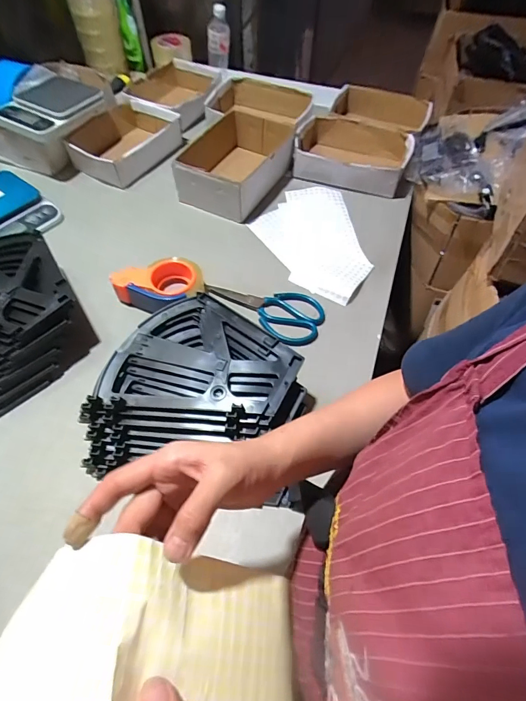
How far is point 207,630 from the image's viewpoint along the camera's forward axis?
27.9cm

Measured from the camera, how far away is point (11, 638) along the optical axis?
242 millimetres

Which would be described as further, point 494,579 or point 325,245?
point 325,245

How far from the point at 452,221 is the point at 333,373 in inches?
14.76

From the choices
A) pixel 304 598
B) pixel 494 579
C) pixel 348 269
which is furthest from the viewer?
pixel 348 269

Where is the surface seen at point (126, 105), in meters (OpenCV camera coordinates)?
(-0.365, -0.657, 1.035)

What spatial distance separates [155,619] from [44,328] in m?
0.454

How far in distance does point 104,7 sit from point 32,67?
530 millimetres

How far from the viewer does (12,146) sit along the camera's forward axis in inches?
36.35

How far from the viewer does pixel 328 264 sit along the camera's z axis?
2.338 feet

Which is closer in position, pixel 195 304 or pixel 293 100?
pixel 195 304

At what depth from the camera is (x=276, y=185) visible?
0.801 meters

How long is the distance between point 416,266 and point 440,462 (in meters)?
0.812

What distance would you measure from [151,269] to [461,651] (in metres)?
0.628

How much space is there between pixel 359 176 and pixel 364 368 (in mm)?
404

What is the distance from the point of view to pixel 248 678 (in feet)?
0.938

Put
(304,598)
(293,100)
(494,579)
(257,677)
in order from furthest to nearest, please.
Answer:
(293,100) > (304,598) > (257,677) > (494,579)

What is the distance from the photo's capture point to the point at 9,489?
0.519 metres

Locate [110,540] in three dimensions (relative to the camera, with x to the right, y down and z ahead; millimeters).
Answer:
(-108, 135, 275)

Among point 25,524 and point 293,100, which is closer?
point 25,524

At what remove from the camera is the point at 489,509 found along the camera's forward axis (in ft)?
0.605

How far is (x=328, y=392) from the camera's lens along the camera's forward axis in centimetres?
77.7

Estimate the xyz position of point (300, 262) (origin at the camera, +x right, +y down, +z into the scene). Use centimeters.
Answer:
(6.9, -16.5, 72.1)
